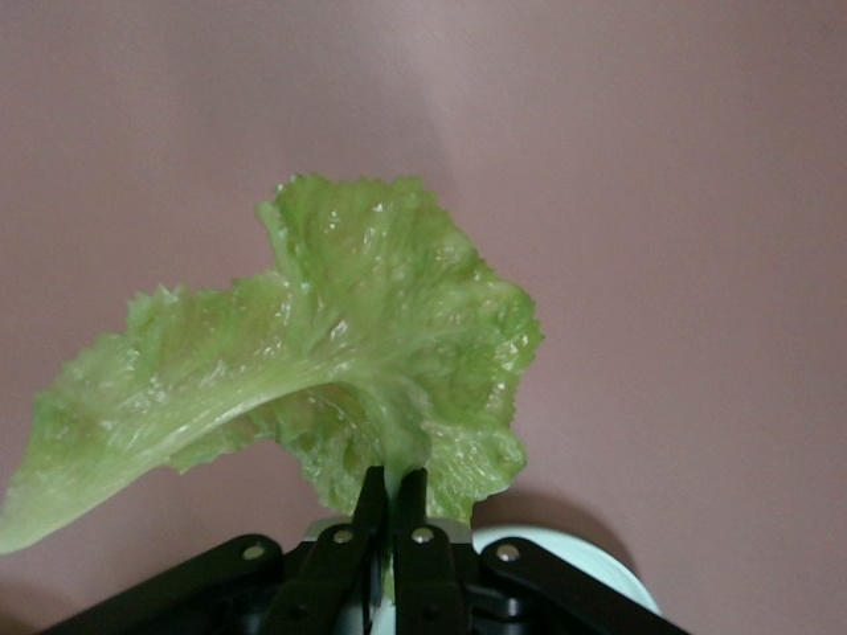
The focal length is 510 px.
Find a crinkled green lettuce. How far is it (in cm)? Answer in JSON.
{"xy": [380, 349], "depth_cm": 13.9}
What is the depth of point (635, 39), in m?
0.296
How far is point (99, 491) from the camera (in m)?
0.131
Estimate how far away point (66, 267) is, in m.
0.322
